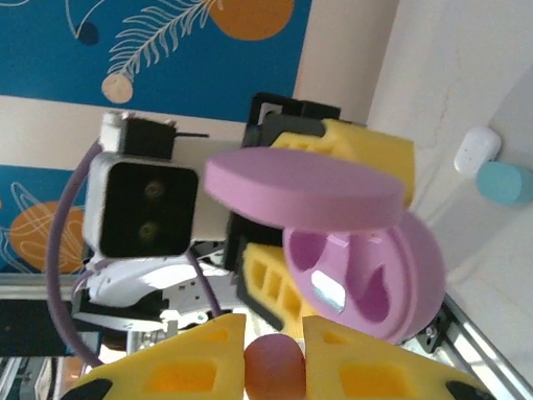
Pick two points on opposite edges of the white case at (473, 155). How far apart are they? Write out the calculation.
True size ≈ 5.9 cm
Edges: (461, 174), (492, 129)
Apparent size = sqrt((492 - 461)^2 + (174 - 129)^2) = 55 px
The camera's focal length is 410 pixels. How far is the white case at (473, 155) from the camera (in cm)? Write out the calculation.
Distance = focal length * true size / apparent size = 410 * 5.9 / 55 = 44.0 cm
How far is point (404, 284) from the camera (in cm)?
9.7
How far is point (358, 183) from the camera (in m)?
0.089
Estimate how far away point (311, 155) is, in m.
0.110
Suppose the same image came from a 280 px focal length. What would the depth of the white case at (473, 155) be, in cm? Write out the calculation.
Distance = focal length * true size / apparent size = 280 * 5.9 / 55 = 30.0 cm
